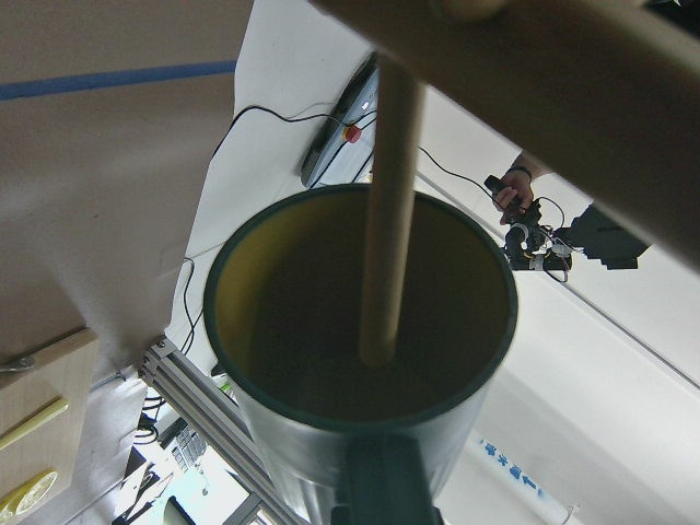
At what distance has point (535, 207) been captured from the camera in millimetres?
1127

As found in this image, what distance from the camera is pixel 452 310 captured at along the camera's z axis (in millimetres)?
153

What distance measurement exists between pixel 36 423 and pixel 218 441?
0.195m

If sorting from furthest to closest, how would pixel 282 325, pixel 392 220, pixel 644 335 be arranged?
1. pixel 644 335
2. pixel 282 325
3. pixel 392 220

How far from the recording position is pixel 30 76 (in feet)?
0.930

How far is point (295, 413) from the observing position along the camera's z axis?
0.337ft

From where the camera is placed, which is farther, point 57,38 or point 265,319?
point 57,38

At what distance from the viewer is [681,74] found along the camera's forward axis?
0.240ft

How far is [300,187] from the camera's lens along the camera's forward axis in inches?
37.23

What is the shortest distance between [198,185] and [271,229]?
369 millimetres

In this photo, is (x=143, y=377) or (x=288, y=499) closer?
(x=288, y=499)

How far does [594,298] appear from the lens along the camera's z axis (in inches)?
88.22

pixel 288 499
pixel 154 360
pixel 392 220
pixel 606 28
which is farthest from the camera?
pixel 154 360

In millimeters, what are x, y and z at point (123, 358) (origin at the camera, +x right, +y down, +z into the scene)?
(-266, 109, 596)

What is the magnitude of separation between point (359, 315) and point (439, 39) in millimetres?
111

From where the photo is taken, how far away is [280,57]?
0.635 m

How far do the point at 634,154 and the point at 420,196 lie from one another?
0.071 m

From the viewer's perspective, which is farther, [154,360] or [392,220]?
[154,360]

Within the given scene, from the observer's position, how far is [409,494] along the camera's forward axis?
0.307 ft

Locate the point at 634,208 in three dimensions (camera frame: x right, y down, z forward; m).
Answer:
(0.045, -0.009, 0.080)

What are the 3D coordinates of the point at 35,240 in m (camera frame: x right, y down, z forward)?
(-0.228, -0.018, 0.367)

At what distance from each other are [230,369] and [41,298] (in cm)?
37.7

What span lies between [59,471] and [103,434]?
0.259 feet
